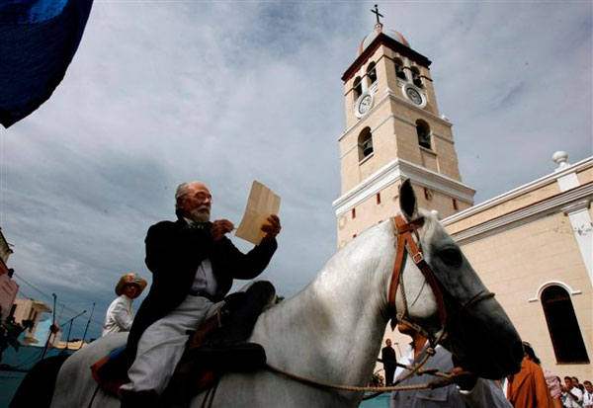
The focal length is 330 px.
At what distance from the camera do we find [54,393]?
2.13m

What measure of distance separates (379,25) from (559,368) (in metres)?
25.7

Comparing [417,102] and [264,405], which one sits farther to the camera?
[417,102]

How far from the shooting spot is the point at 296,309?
1.78 metres

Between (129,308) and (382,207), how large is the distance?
49.5 feet

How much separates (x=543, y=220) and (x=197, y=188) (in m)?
13.3

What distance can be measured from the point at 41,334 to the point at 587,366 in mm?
51659

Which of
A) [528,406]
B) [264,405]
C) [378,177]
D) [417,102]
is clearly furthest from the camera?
[417,102]

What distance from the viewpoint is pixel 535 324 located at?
10945mm

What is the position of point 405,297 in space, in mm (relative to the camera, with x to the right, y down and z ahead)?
(552, 475, 1662)

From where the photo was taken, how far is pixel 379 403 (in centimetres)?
626

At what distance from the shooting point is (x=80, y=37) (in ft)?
6.60

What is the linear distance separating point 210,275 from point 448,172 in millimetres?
20221

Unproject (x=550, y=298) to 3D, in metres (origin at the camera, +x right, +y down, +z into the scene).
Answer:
(8.44, 3.16, 10.95)

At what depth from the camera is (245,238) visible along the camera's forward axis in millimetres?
2131

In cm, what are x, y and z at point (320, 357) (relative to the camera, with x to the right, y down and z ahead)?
(12, 76, 163)

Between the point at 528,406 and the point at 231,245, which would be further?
the point at 528,406

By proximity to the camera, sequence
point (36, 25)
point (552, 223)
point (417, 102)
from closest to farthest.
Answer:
point (36, 25) < point (552, 223) < point (417, 102)

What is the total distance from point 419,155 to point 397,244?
60.9 ft

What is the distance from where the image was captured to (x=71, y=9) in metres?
1.92

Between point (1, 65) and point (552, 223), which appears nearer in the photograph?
point (1, 65)

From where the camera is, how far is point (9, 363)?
863 centimetres

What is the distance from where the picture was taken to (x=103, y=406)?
180 cm
